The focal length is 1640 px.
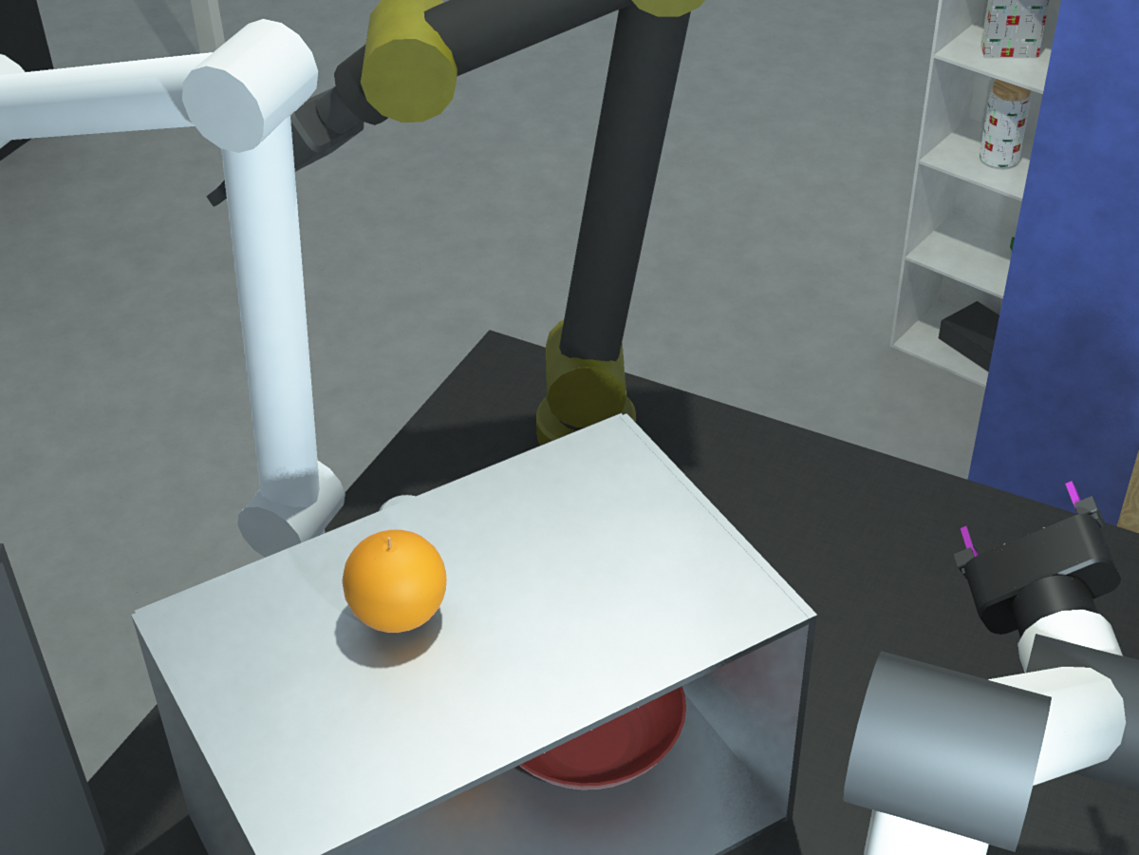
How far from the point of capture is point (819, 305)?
3.316 metres

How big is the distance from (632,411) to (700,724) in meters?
0.436

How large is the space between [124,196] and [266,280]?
2468mm

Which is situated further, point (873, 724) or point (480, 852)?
point (480, 852)

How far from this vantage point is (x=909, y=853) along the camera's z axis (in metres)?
0.997

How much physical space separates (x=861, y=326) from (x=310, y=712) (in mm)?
2183

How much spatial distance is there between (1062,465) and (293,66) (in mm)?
1636

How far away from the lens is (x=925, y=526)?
179.9cm

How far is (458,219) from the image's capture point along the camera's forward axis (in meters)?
3.569

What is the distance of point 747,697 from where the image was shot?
149.3 centimetres

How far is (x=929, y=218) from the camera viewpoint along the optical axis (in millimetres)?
3087

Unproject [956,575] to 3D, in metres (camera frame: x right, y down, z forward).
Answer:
(0.411, 0.157, 1.744)

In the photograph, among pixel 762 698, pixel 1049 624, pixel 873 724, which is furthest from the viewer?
pixel 762 698

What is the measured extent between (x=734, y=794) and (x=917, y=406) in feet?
5.483

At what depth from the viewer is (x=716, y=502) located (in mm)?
1834

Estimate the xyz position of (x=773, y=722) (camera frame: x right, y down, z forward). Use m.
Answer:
(0.182, 0.263, 1.463)

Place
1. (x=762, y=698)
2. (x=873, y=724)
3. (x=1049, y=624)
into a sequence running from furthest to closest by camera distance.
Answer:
(x=762, y=698) > (x=1049, y=624) > (x=873, y=724)

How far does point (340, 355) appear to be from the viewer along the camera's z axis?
3224mm

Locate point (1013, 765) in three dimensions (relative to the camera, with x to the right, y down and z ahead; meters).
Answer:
(0.254, 0.193, 0.938)

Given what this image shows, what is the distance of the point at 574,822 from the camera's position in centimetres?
151.1

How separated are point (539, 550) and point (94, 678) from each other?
4.784ft

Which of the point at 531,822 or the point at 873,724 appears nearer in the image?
the point at 873,724

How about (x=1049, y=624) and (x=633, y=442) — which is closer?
(x=1049, y=624)
